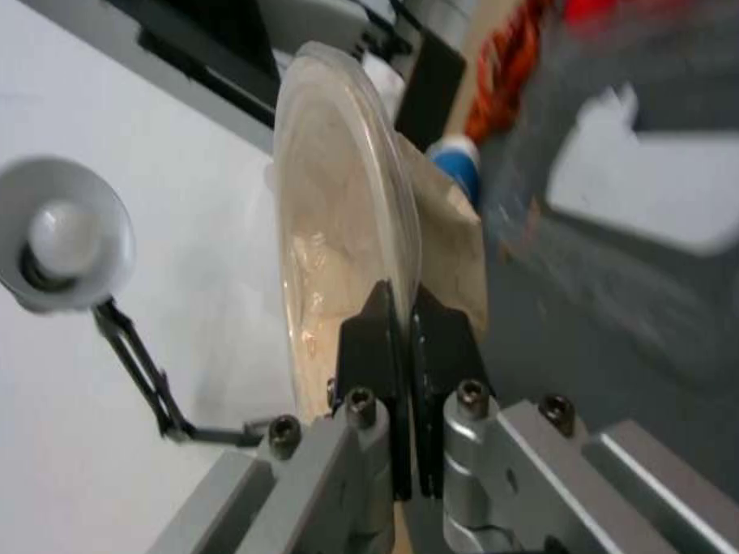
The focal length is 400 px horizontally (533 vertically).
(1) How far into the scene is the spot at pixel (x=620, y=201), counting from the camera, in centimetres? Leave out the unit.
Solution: 20.3
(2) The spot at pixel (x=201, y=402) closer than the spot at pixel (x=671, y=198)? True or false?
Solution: false
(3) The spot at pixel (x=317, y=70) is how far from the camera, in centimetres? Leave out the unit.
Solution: 16.8
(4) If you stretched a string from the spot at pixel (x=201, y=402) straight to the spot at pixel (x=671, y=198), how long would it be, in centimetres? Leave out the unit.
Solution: 71.4
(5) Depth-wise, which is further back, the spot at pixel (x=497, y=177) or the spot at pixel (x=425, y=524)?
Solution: spot at pixel (x=497, y=177)
